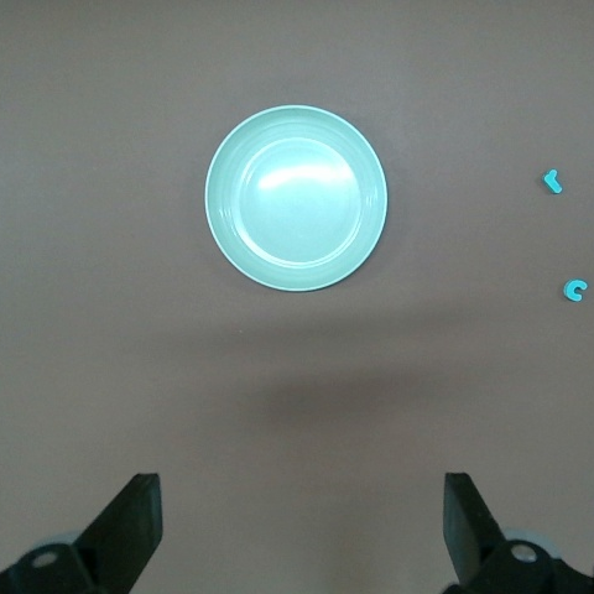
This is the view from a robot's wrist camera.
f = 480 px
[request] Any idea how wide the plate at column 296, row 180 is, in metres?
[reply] 0.20 metres
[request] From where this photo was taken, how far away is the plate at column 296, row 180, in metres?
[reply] 0.53 metres
